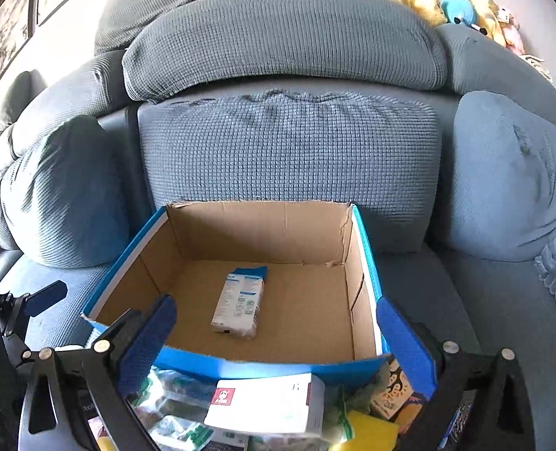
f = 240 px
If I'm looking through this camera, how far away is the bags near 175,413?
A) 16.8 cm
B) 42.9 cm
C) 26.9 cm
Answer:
A
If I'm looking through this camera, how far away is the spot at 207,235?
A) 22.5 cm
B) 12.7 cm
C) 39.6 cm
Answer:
C
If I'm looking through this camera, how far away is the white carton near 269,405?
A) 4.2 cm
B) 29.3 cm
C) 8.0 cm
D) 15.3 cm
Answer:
D
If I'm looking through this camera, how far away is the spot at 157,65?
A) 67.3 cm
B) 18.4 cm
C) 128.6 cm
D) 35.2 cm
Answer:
D
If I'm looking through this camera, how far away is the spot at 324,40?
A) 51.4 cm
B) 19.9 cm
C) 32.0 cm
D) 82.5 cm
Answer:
C
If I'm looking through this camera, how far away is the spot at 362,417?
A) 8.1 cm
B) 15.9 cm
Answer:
B
